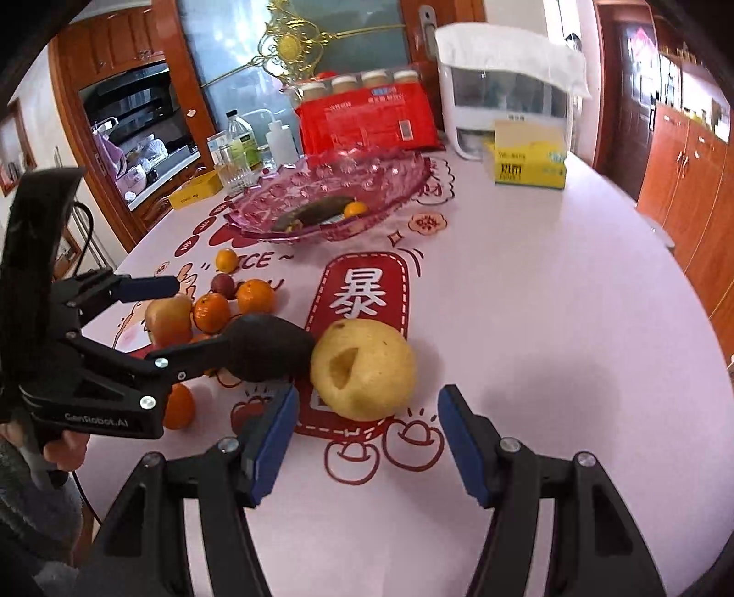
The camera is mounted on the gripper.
A grasp on the yellow apple seen at 363,363 requires a jaw opening of about 2.7 inches.
Between the yellow apple seen at 363,363 and the red package seen at 391,115, the one more in the foreground is the yellow apple.
